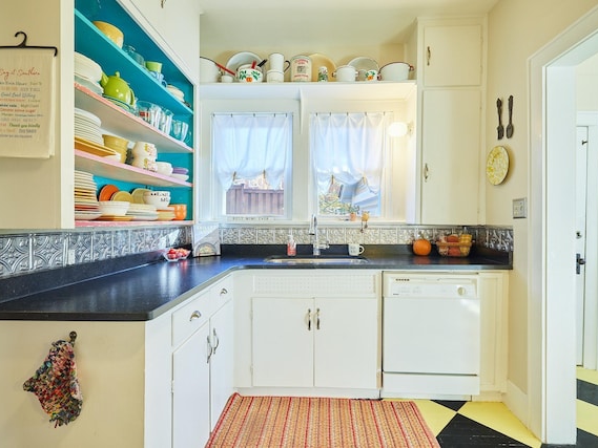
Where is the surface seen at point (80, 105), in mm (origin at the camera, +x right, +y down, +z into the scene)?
(-920, -501, 1332)

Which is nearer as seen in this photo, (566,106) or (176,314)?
(176,314)

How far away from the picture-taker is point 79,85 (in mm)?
1121

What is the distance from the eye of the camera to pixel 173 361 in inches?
46.0

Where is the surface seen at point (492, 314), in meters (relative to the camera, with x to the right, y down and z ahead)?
(1.24, 0.58, 1.93)

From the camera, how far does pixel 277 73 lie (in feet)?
7.66

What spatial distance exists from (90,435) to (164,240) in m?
1.38

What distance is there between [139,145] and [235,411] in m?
1.63

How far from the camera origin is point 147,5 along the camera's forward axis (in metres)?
1.54

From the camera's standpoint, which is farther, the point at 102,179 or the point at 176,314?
the point at 102,179

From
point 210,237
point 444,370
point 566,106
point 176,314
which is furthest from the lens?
point 210,237

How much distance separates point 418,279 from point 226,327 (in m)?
1.21

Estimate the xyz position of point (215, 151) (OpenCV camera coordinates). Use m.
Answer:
(-0.70, -0.62, 2.64)

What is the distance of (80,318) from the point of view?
99cm

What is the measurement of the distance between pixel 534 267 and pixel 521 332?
1.37ft

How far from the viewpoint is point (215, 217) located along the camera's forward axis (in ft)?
8.69

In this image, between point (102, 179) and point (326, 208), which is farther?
point (326, 208)

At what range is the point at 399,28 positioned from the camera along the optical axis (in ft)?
7.61

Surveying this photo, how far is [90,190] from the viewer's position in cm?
129

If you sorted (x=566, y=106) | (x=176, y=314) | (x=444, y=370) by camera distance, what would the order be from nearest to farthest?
(x=176, y=314)
(x=566, y=106)
(x=444, y=370)

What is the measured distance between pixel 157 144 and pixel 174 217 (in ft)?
1.57

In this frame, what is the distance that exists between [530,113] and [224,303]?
2.05 m

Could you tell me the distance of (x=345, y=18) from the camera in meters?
2.21
